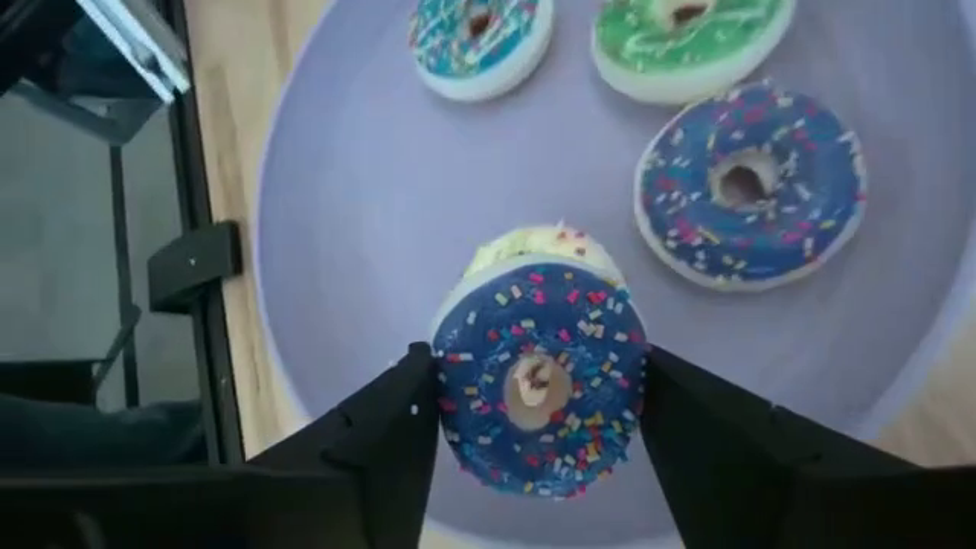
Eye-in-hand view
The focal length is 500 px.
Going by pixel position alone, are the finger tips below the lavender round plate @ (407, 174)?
yes

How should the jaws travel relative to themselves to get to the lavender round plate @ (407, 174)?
3.8 centimeters left; 2.9 centimeters up; 7.5 centimeters forward

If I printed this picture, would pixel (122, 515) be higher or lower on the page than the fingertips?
lower

